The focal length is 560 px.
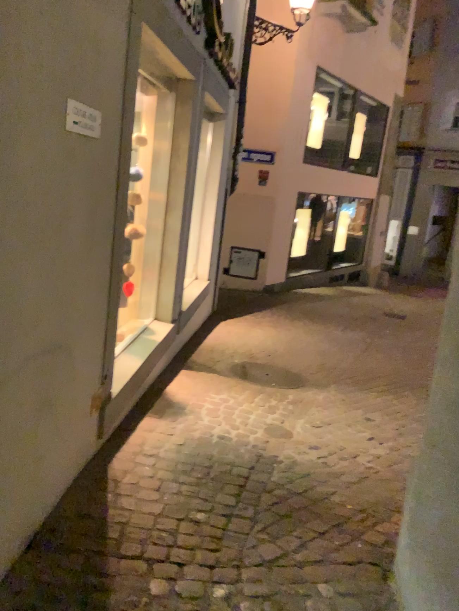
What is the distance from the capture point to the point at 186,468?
114 inches

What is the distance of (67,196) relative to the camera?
1.96m

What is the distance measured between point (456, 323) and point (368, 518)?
1.16 metres

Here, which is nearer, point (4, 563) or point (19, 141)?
point (19, 141)

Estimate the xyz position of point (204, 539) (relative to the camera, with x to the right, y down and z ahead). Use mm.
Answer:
(-101, 958, 2315)

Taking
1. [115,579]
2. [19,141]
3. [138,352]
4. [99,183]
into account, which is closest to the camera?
[19,141]

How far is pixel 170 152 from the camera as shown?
429 cm

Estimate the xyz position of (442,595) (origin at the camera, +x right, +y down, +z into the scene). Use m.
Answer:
(0.64, 0.87, 1.71)

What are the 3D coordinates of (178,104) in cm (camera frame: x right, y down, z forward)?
(-39, -153, 422)

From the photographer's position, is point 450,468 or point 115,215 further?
point 115,215

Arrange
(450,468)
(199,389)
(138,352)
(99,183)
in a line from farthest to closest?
1. (199,389)
2. (138,352)
3. (99,183)
4. (450,468)

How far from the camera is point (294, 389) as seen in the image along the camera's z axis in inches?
177

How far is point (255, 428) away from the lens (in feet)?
11.7

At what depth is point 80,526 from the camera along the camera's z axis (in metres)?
2.26

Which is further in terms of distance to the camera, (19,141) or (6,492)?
(6,492)

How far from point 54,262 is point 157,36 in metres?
1.65

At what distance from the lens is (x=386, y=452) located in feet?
10.9

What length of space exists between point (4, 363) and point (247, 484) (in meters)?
1.58

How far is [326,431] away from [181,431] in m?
0.96

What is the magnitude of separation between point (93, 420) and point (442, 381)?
167 centimetres

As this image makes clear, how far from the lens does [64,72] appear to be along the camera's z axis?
1.76 m

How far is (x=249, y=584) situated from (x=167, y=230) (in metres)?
2.95

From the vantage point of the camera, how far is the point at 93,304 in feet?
8.18
